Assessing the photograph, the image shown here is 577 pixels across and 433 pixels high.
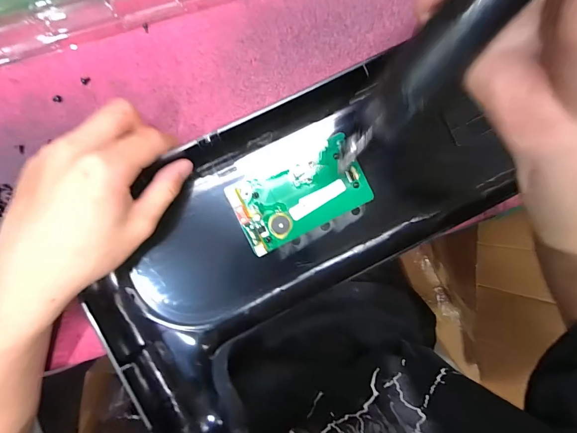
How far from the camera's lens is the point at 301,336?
42.6 centimetres

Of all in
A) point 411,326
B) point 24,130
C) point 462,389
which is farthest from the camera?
point 411,326

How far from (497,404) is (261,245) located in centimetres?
22.3

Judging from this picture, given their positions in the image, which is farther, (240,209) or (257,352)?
(257,352)

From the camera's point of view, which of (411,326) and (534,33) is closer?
(534,33)

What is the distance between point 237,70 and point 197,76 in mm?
32

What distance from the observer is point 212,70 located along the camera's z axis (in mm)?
271

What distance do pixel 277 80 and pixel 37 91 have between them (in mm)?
186

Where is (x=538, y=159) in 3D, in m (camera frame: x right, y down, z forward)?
(0.127, -0.029, 0.171)

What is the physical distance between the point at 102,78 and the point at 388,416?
0.386 m

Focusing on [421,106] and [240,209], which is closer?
[421,106]

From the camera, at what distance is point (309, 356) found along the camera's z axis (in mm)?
413

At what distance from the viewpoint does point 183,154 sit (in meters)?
0.242

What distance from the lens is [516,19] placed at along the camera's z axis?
17.6 centimetres

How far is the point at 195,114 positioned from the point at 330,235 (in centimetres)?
14.6

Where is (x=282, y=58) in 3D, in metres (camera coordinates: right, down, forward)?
(-0.005, -0.129, 0.275)

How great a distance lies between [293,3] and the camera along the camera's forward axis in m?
0.275

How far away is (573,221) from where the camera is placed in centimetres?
19.3

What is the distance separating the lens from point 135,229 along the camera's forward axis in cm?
21.3

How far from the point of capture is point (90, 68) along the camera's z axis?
260 mm

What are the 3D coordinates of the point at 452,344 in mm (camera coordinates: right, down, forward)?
(442, 344, 909)

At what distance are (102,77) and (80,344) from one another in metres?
0.210

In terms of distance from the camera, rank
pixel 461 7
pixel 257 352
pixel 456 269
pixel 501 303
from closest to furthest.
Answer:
pixel 461 7, pixel 257 352, pixel 501 303, pixel 456 269
